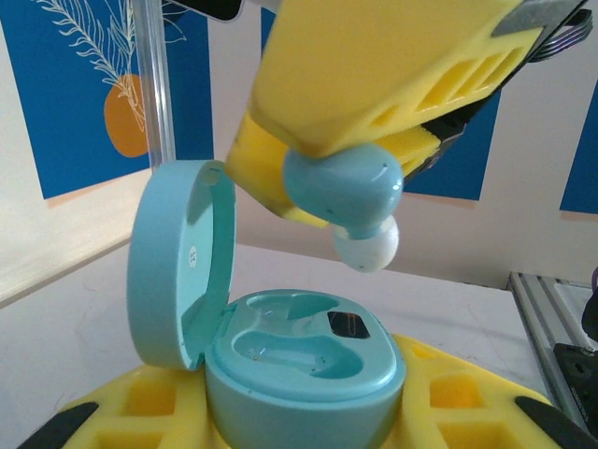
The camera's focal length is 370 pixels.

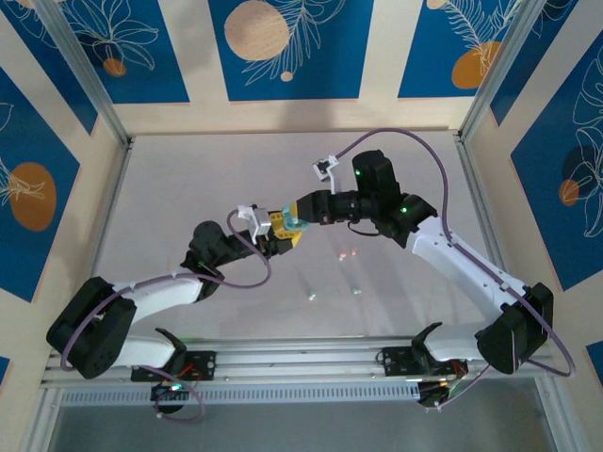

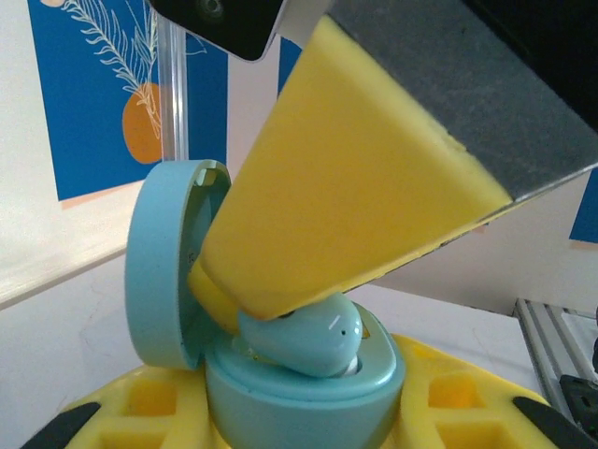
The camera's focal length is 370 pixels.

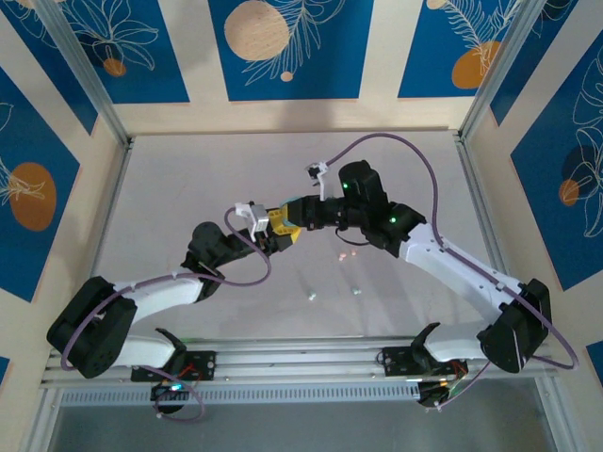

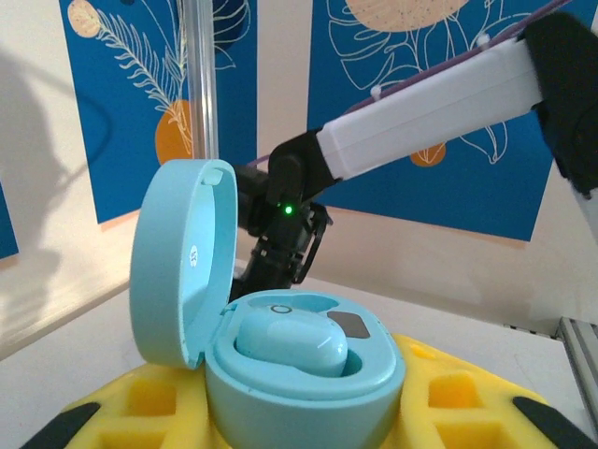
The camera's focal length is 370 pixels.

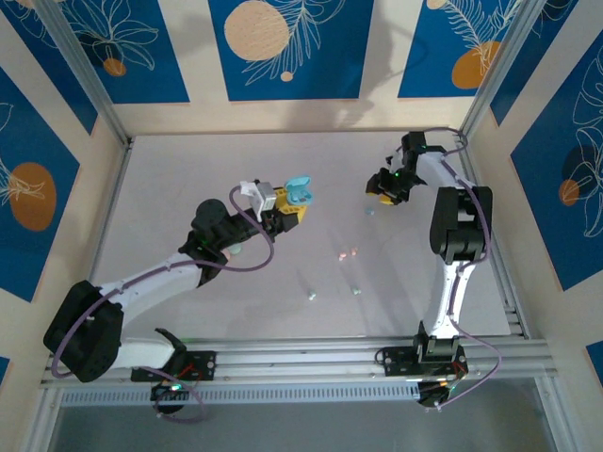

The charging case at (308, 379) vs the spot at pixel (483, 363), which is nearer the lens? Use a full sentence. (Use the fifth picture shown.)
Of the charging case at (308, 379) and the spot at pixel (483, 363), the shallower in depth is the charging case at (308, 379).

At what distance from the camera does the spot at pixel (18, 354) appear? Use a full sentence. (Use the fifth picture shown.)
The depth of the spot at pixel (18, 354) is 49.5 centimeters.

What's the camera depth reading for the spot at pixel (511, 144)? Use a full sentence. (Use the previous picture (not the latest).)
The z-distance from the camera to the spot at pixel (511, 144) is 58.1 centimeters.

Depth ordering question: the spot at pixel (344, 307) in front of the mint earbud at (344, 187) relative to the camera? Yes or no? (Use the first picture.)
no

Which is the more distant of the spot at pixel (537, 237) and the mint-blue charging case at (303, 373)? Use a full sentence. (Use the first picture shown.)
Seen from the camera, of the spot at pixel (537, 237) and the mint-blue charging case at (303, 373) the further one is the spot at pixel (537, 237).

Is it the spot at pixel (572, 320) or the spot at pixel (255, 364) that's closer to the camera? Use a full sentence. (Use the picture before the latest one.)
Depth-wise, of the spot at pixel (572, 320) and the spot at pixel (255, 364), the nearer is the spot at pixel (255, 364).

